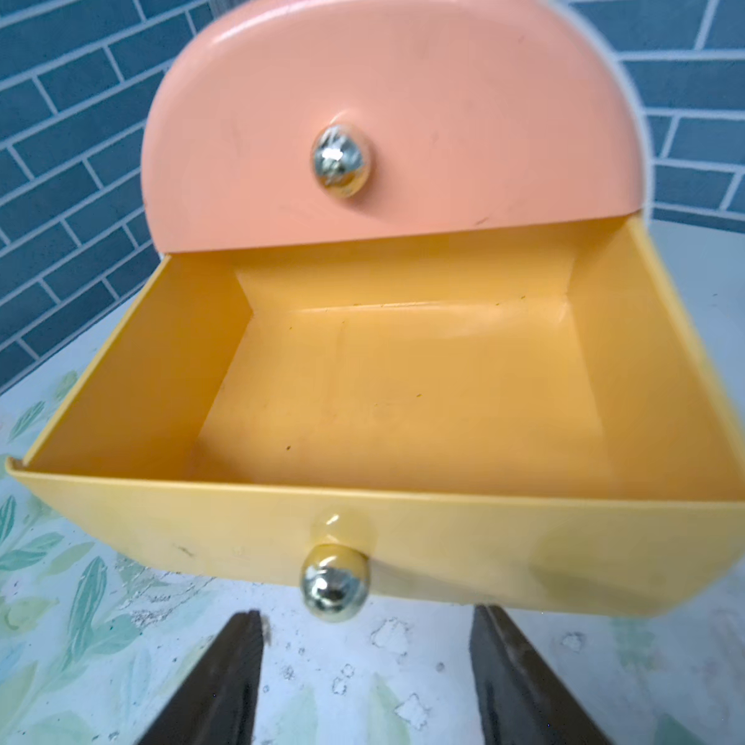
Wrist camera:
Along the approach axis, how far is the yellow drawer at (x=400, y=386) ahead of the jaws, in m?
0.137
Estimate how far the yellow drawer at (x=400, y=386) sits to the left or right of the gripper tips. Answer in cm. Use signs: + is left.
-2.2
